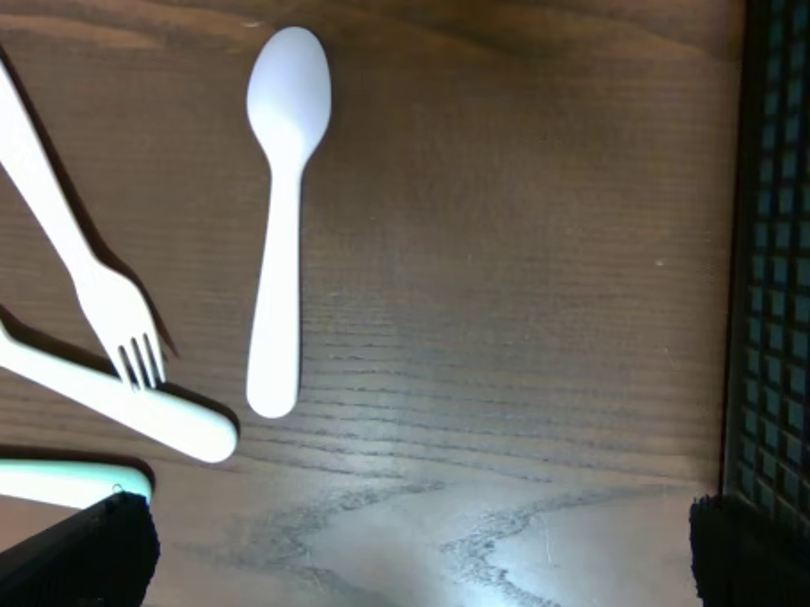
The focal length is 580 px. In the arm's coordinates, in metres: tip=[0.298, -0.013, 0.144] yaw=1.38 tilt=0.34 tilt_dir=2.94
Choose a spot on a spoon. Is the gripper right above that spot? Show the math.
Spoon: pixel (68, 483)
Going straight down, the gripper lands at: (411, 359)
Gap right in the picture ≈ -0.151 m
Gap up in the picture ≈ -0.058 m
Picture right, in the arm's axes = (cos(yaw), sin(yaw)) = (cos(1.38), sin(1.38)) = (0.190, 0.982)
Picture up, in the arm's axes = (-sin(yaw), cos(yaw)) = (-0.982, 0.190)
Move = gap right × picture right + gap up × picture up = -0.151 × (0.190, 0.982) + (-0.058) × (-0.982, 0.190) = (0.028, -0.159) m
Goal = tip + move = (0.298, -0.013) + (0.028, -0.159) = (0.326, -0.172) m
Distance to move = √(0.028² + (-0.159)²) = 0.161 m
Lined up (within 0.02 m)? 0.161 ≥ 0.02, so no
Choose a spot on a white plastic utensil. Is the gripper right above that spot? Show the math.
White plastic utensil: pixel (113, 301)
Going straight down, the gripper lands at: (411, 359)
Gap right in the picture ≈ -0.125 m
Gap up in the picture ≈ 0.024 m
Picture right, in the arm's axes = (cos(yaw), sin(yaw)) = (cos(1.38), sin(1.38)) = (0.190, 0.982)
Picture up, in the arm's axes = (-sin(yaw), cos(yaw)) = (-0.982, 0.190)
Move = gap right × picture right + gap up × picture up = -0.125 × (0.190, 0.982) + 0.024 × (-0.982, 0.190) = (-0.047, -0.118) m
Goal = tip + move = (0.298, -0.013) + (-0.047, -0.118) = (0.251, -0.131) m
Distance to move = √((-0.047)² + (-0.118)²) = 0.127 m
Lined up (within 0.02 m)? 0.127 ≥ 0.02, so no
